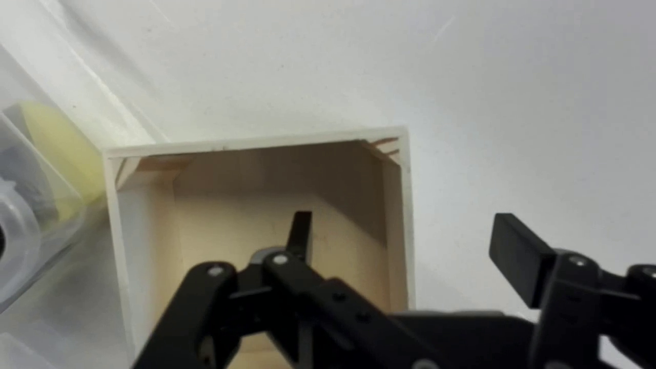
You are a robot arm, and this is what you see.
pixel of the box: (231, 220)
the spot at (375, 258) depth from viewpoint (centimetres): 22.8
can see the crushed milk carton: No
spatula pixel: Not in frame
